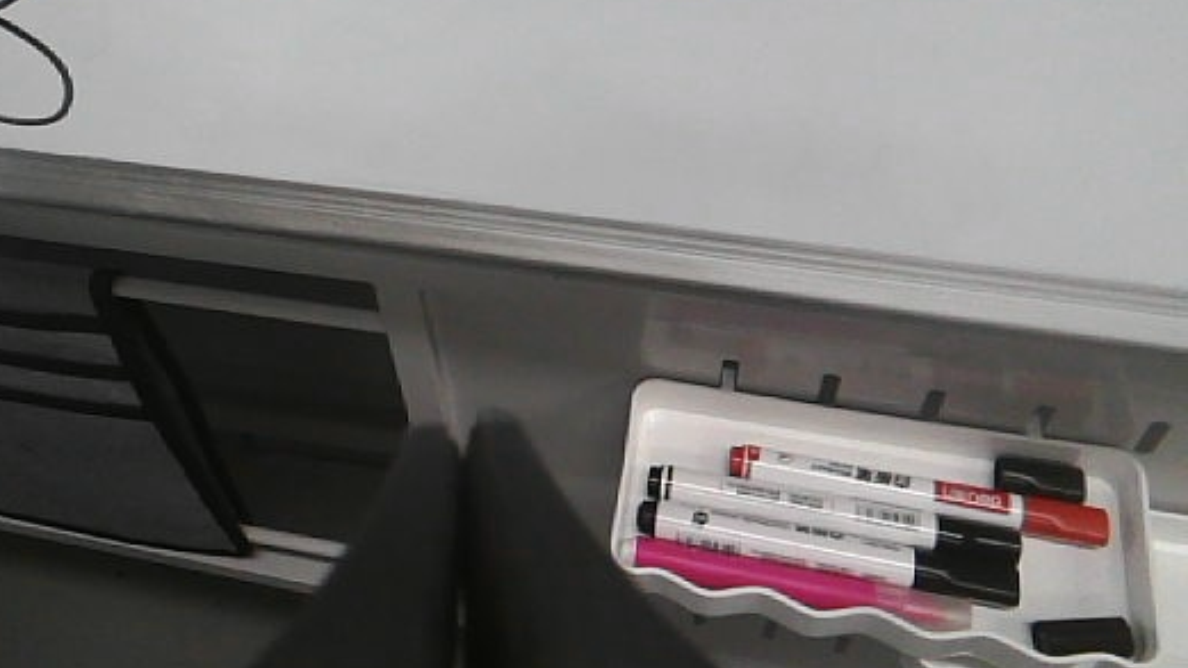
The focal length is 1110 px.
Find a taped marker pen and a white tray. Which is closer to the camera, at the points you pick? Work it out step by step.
Taped marker pen: pixel (942, 573), depth ≈ 43.4 cm
White tray: pixel (682, 425), depth ≈ 48.1 cm
Depths: 43.4 < 48.1
Closer: taped marker pen
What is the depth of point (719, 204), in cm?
35.7
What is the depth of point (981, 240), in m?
0.34
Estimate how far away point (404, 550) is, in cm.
8.6
